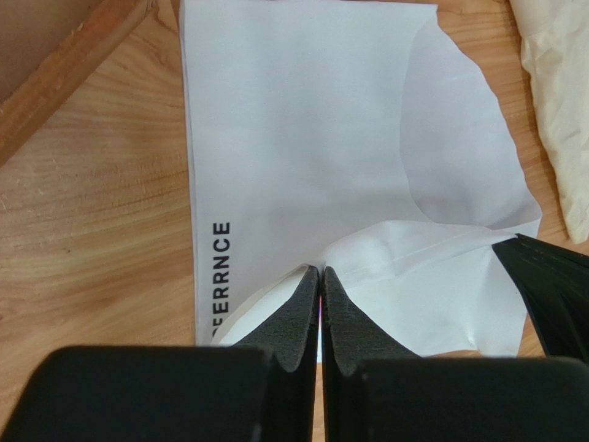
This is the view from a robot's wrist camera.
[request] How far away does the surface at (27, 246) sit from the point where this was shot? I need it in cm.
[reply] 17 centimeters
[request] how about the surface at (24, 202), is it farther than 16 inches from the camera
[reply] No
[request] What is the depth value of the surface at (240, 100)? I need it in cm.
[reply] 18 centimeters
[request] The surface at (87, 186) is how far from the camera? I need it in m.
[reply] 0.17 meters
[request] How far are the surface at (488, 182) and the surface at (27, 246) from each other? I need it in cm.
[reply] 24 centimeters
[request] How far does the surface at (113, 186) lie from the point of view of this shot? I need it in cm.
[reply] 17 centimeters
